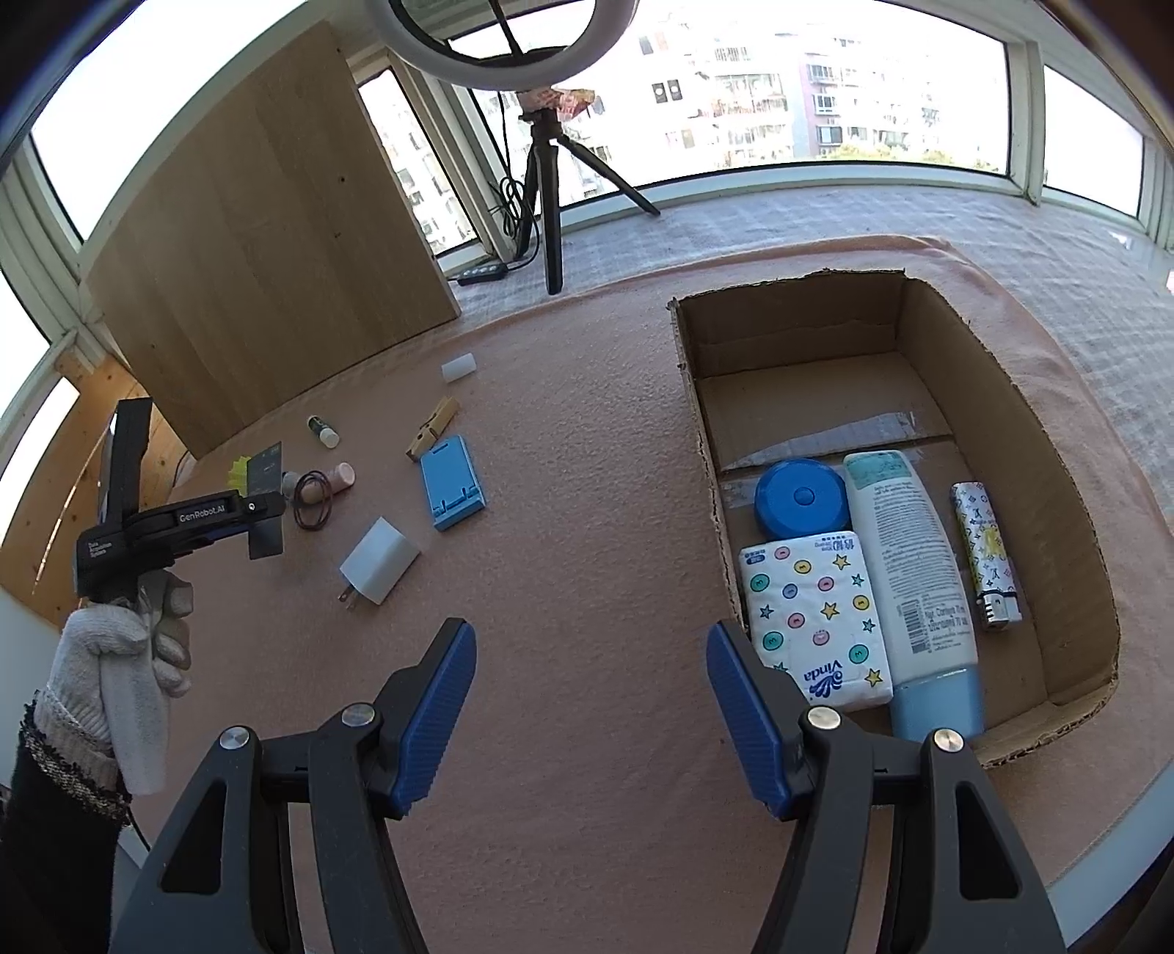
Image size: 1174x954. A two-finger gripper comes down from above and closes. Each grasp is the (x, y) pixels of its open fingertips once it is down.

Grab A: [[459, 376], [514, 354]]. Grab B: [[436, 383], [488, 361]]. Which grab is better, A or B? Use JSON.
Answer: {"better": "B", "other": "finger_hits_object"}

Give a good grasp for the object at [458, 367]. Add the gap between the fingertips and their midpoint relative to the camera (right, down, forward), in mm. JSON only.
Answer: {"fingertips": [[440, 385], [483, 357]], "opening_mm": 46, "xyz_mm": [-113, -122, 376]}

